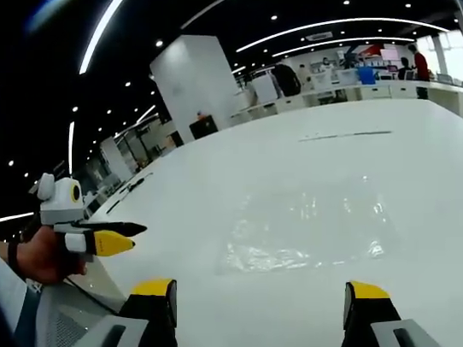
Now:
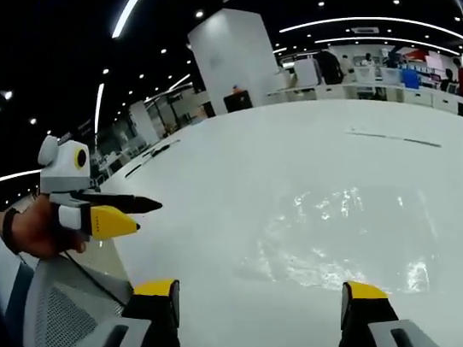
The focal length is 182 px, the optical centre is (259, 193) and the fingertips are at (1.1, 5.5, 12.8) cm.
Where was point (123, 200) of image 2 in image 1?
[114, 226]
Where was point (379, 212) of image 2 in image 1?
[337, 203]
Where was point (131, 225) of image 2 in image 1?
[129, 243]
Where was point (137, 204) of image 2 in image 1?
[126, 229]
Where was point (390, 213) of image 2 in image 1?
[348, 202]
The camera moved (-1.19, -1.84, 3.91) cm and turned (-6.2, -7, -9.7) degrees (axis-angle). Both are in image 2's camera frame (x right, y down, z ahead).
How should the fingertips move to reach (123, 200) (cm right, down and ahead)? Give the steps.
In image 1: (114, 226)
Lens distortion: too large to triangulate
Depth by eye ≈ 21.0 cm
Right of the camera ≈ -19.7 cm
Down from the camera ≈ 1.0 cm
Offset = (right, down, depth) - fingertips = (-19.7, 1.0, 21.0) - (1.1, 5.5, 12.8) = (-20.8, -4.5, 8.2) cm
Between the fingers? no
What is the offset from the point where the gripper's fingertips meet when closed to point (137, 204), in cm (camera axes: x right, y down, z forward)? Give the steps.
In image 1: (126, 229)
Lens distortion: too large to triangulate
Depth by eye ≈ 22.3 cm
Right of the camera ≈ -17.7 cm
Down from the camera ≈ 1.7 cm
Offset = (right, down, depth) - fingertips = (-17.7, 1.7, 22.3) - (1.1, 5.5, 12.8) = (-18.8, -3.8, 9.5) cm
Between the fingers? no
